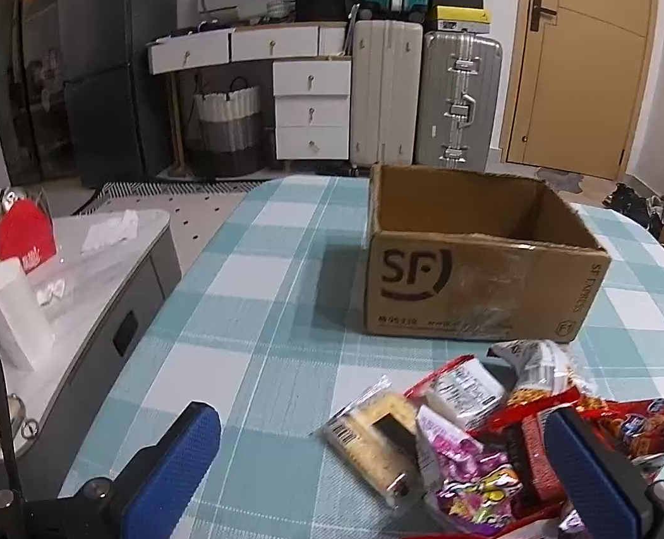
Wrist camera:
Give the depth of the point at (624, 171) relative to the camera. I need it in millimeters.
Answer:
Roughly 2633 mm.
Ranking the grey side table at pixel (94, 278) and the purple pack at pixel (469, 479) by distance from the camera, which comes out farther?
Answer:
I think the grey side table.
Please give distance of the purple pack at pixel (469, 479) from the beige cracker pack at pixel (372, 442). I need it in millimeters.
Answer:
Just about 85 mm.
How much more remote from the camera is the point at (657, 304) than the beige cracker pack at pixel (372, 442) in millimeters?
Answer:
That's about 195 mm.
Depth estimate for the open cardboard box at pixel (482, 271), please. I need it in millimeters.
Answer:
The camera is 342 mm from the open cardboard box at pixel (482, 271).
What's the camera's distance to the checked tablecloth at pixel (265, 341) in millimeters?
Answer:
Approximately 414 mm.
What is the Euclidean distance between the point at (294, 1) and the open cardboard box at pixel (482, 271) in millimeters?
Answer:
That's roughly 2442 mm.
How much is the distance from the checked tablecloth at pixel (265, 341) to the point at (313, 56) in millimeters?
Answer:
About 1963 mm, straight-line.
